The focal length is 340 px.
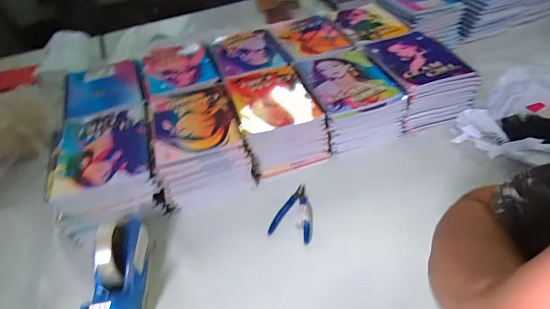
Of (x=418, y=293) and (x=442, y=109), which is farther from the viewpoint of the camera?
(x=442, y=109)

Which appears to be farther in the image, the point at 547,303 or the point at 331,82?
the point at 331,82

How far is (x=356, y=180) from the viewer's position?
657 millimetres

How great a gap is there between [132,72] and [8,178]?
33.1cm

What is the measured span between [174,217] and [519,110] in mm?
751

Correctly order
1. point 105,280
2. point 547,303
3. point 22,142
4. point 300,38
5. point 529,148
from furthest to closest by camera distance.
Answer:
point 300,38
point 22,142
point 529,148
point 105,280
point 547,303

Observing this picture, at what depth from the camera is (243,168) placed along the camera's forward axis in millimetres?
607

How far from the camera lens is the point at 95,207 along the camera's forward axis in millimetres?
559

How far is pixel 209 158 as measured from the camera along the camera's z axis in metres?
0.582

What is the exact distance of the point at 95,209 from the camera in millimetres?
562

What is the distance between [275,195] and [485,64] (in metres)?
0.823

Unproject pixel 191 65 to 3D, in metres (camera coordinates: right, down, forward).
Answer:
(-0.190, -0.203, 0.779)

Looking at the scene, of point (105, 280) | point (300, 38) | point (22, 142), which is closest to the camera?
point (105, 280)

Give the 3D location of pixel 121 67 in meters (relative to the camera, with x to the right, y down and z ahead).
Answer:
(-0.370, -0.210, 0.824)

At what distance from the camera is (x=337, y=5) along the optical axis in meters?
1.279

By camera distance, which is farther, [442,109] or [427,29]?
[427,29]

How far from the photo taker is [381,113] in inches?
25.47

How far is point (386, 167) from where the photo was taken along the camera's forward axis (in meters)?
0.679

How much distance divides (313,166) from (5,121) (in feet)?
2.074

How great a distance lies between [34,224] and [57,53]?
613 millimetres

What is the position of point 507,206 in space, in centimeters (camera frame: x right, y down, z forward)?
(18.3, 4.1, 27.0)

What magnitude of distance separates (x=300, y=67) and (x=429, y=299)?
1.633 feet

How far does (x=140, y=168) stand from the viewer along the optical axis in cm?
54.7
